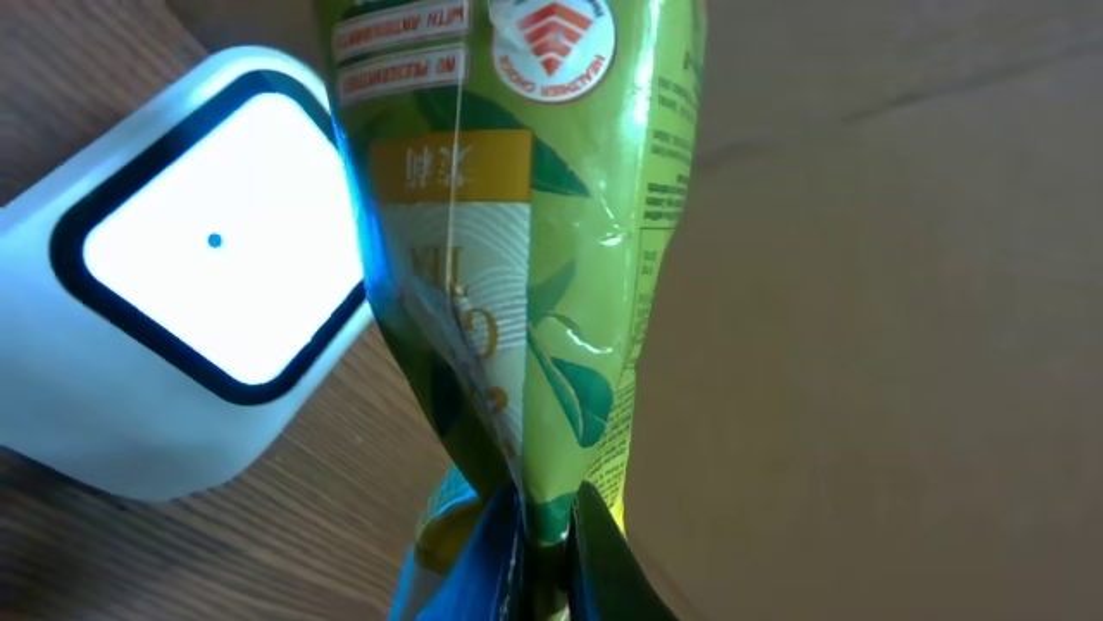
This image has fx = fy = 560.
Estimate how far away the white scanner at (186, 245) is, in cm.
16.5
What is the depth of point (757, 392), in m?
0.346
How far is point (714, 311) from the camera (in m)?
0.306
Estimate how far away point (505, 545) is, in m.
0.070
